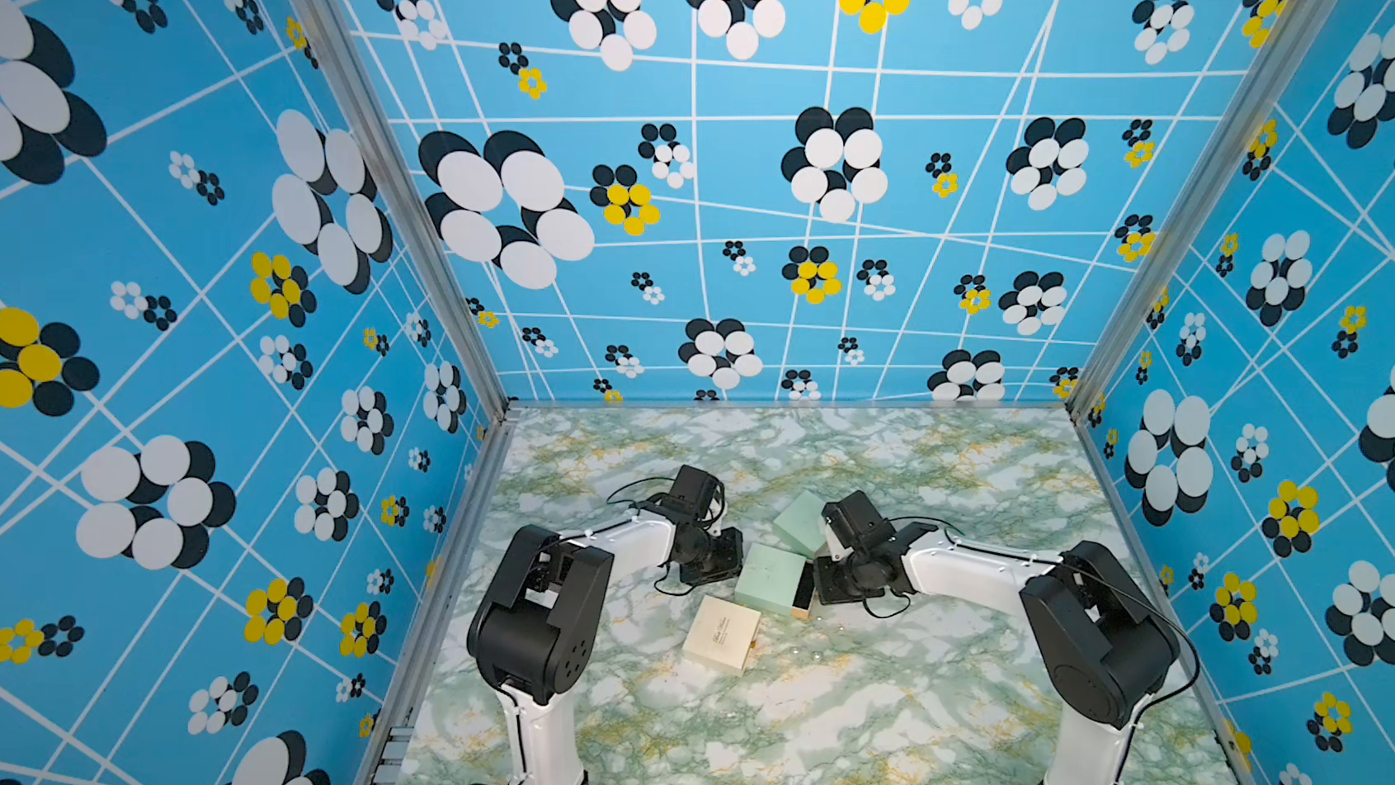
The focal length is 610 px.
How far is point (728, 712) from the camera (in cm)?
85.2
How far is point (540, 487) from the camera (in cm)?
110.6
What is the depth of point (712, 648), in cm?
87.7
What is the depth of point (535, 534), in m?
0.554
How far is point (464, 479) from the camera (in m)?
1.161
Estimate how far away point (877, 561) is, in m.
0.717
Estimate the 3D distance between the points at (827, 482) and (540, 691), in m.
0.690
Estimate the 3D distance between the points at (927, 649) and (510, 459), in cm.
80.7
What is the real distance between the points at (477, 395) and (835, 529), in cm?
79.8
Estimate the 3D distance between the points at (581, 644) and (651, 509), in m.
0.238
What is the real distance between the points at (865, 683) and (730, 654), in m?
0.200
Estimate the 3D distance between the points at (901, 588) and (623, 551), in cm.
32.6
